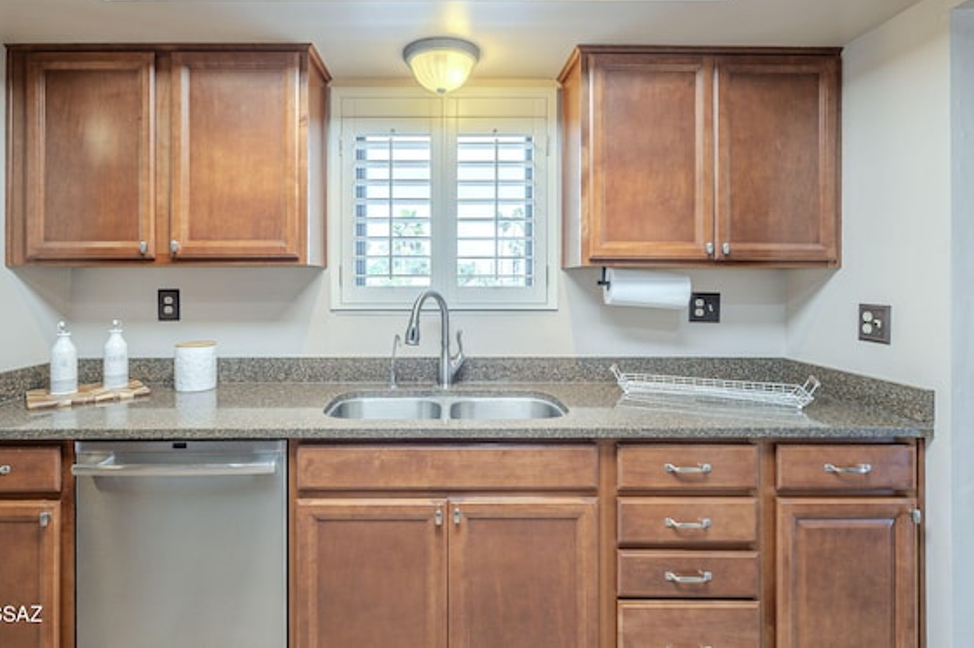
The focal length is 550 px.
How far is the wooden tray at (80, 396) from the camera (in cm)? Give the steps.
Opposite edges: (25, 400), (150, 388)
Real span ≈ 40.4 cm
Span in pixels = √((150 - 25)² + (400 - 388)²) = 126 px
Depth = focal length × real span / span in pixels = 550 × 40.4 / 126 = 176.3 cm
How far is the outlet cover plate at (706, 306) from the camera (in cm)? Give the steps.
Opposite edges: (688, 307), (720, 307)
Real span ≈ 12.3 cm
Span in pixels = 720 - 688 = 32 px
Depth = focal length × real span / span in pixels = 550 × 12.3 / 32 = 211.4 cm
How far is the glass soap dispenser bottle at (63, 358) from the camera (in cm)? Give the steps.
Opposite edges: (63, 321), (62, 396)
Real span ≈ 24.3 cm
Span in pixels = √((63 - 62)² + (396 - 321)²) = 75 px
Depth = focal length × real span / span in pixels = 550 × 24.3 / 75 = 178.2 cm
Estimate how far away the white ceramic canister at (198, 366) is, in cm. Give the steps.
Opposite edges: (195, 341), (195, 392)
Real span ≈ 17.8 cm
Span in pixels = 392 - 341 = 51 px
Depth = focal length × real span / span in pixels = 550 × 17.8 / 51 = 192.0 cm
